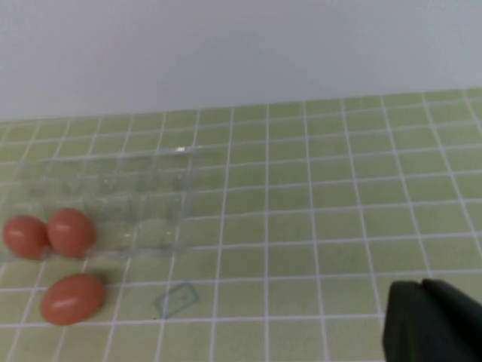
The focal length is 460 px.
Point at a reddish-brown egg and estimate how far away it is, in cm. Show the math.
Location: (25, 237)
Endpoints: (26, 215), (26, 258)
Span in pixels = 258 - 215 = 43 px
Actual span ~ 4.4 cm
Depth = focal length * actual span / span in pixels = 460 * 4.4 / 43 = 47.1 cm
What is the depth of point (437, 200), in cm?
47.1
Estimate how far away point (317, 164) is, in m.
0.54
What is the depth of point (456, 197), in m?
0.47
